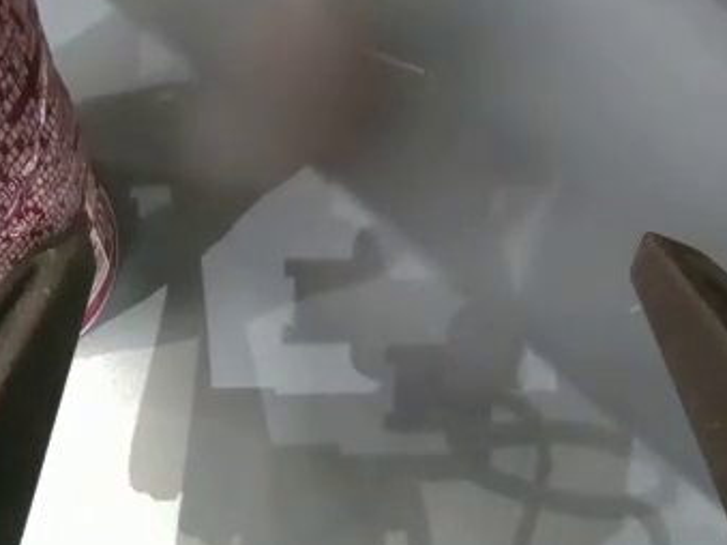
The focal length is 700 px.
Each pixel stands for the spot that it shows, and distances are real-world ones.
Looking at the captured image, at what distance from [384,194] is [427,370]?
5.8 centimetres

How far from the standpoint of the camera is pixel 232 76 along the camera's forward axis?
0.748ft

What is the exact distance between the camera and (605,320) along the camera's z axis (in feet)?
0.770

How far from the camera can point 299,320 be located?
8.20 inches

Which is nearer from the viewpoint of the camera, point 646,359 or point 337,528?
point 337,528

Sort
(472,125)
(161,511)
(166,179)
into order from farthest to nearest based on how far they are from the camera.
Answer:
(472,125), (166,179), (161,511)

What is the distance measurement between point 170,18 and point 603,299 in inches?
6.77

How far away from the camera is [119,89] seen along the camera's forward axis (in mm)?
217

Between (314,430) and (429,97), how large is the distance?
0.396 feet

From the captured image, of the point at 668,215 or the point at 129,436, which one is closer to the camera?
the point at 129,436

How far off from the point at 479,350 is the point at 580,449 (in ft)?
0.141

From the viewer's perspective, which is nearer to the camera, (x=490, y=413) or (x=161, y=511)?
(x=161, y=511)

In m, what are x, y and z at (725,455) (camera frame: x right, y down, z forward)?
(0.049, 0.025, 0.098)

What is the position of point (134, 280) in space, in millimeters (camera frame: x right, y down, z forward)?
(-67, 2, 200)

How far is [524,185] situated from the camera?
24.3cm

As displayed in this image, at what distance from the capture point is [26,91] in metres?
0.107

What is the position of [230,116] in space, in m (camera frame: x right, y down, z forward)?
(-0.043, -0.050, 0.223)

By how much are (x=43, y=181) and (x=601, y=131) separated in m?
0.200

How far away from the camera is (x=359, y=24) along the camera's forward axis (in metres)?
0.246

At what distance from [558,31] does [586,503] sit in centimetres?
16.9

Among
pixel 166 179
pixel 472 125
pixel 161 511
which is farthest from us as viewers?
pixel 472 125

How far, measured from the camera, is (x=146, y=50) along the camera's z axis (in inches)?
8.81

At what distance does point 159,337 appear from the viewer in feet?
0.644
